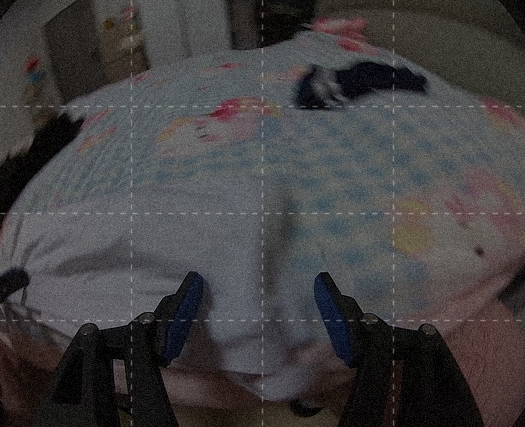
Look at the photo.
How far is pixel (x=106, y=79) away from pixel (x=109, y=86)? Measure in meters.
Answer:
1.481 meters
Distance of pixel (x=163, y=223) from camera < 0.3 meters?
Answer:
yes
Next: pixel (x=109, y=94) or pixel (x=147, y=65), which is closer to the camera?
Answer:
pixel (x=109, y=94)
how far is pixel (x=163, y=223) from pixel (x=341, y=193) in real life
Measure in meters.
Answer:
0.139 meters
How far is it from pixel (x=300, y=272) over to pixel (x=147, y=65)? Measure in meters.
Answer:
2.327 meters
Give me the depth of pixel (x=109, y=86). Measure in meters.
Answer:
0.942 meters
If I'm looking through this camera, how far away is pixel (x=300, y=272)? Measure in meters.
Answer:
0.131 meters
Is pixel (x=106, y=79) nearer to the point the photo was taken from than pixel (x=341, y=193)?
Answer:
no
